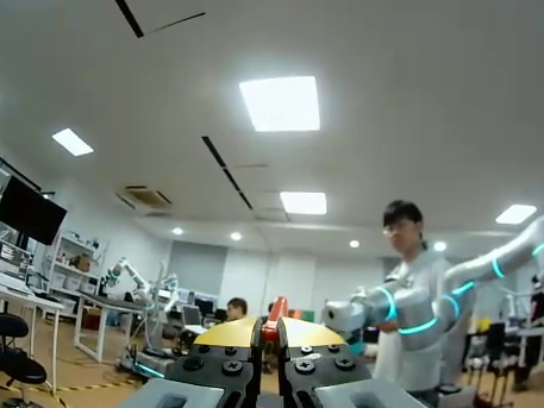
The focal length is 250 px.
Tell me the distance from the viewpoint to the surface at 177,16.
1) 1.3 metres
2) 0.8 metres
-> 1) 1.3 metres
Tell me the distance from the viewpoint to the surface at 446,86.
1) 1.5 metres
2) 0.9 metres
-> 1) 1.5 metres
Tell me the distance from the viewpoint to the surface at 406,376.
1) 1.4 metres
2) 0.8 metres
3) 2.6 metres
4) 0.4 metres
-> 2) 0.8 metres
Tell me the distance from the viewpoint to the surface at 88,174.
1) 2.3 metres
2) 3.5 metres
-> 2) 3.5 metres
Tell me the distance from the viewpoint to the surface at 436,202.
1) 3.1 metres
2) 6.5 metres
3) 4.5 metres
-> 1) 3.1 metres
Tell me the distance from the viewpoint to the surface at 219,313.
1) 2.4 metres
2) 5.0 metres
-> 2) 5.0 metres
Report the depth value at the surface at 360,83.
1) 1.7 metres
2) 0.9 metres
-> 1) 1.7 metres
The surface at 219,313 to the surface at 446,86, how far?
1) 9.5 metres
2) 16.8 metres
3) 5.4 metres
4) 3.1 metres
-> 3) 5.4 metres
